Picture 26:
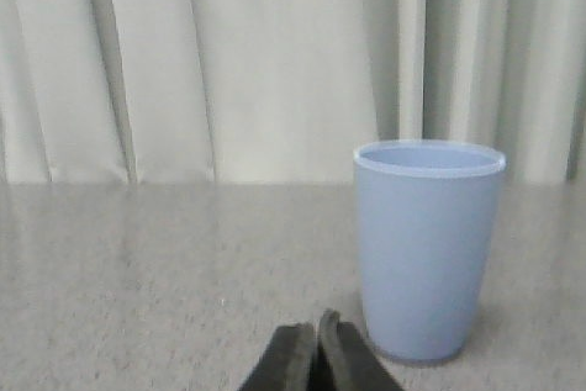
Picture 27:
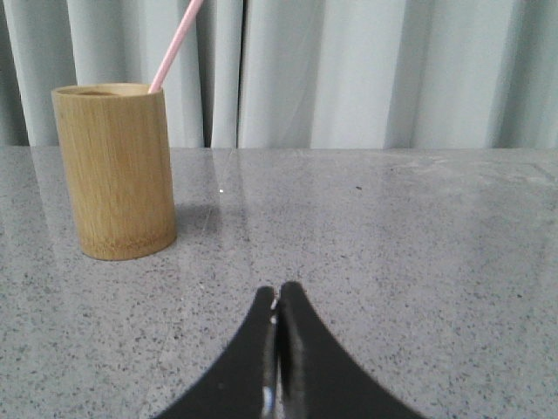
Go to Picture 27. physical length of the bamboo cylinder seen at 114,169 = 14.8 cm.
